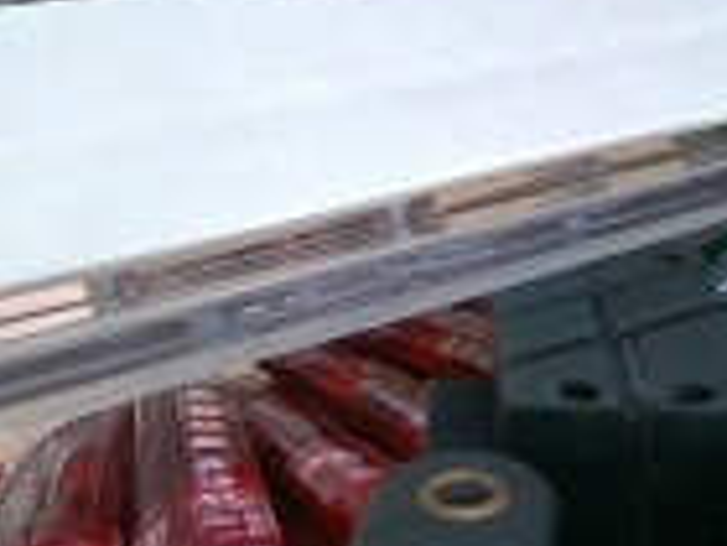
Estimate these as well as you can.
What's the camera's distance to pixel (350, 153)? It's 17.4cm away.
As seen in the photo, which lies farther from the camera: pixel (682, 465) or pixel (329, 132)? pixel (329, 132)
Distance of pixel (345, 231) from the lens? It's about 16.6cm away.
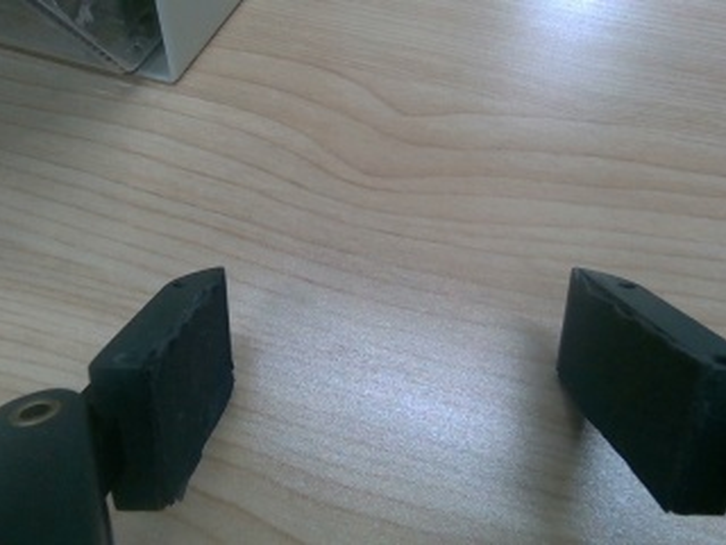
What's the camera's distance to pixel (547, 175)? It's 13.3cm away.
As seen in the photo, which lies farther from the camera: pixel (688, 62) or pixel (634, 225)? pixel (688, 62)
Distance of pixel (73, 398) from the lens? It's about 6.1cm away.
